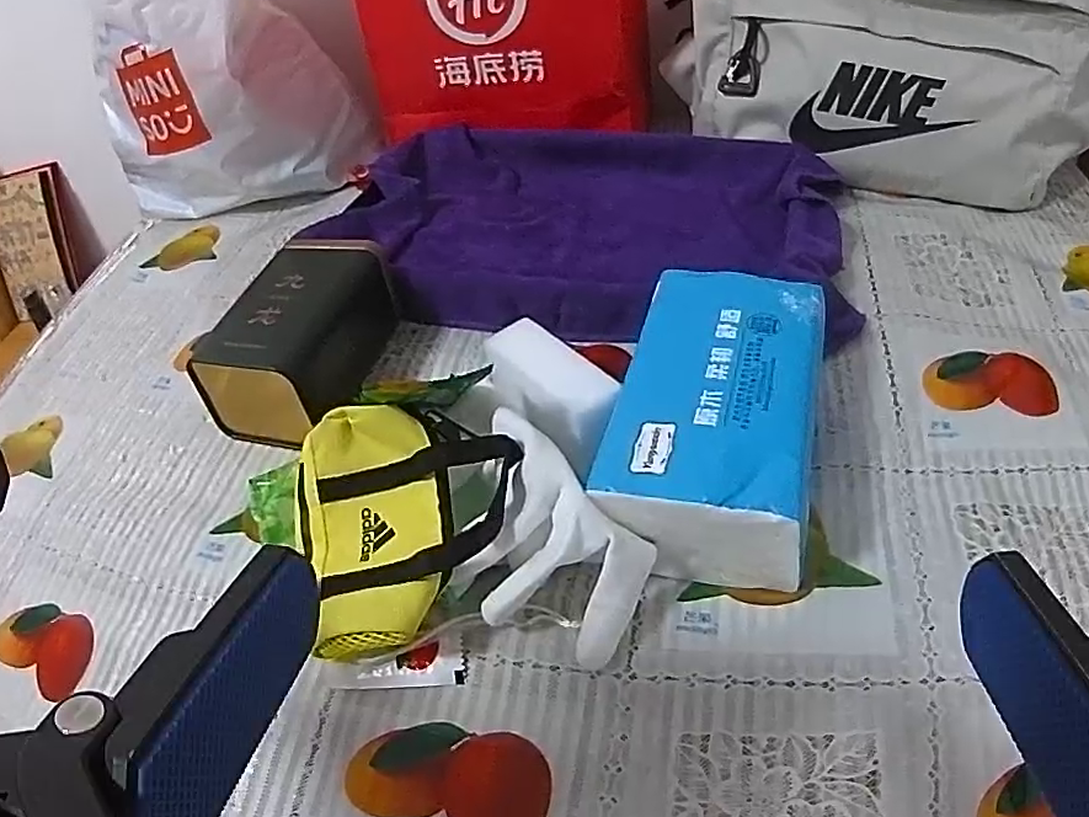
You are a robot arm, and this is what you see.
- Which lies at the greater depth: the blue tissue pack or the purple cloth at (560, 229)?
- The purple cloth.
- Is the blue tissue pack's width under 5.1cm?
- No.
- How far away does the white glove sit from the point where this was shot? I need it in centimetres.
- 29.8cm.
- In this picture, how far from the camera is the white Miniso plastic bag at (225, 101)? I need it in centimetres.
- 52.9cm.
